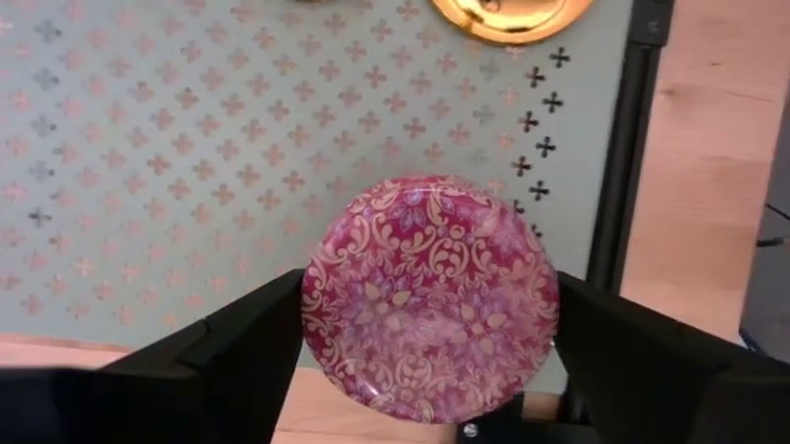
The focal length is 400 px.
The straight-line distance between the gripper tips and the round pink flowery tin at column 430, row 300 is 2.1 cm.
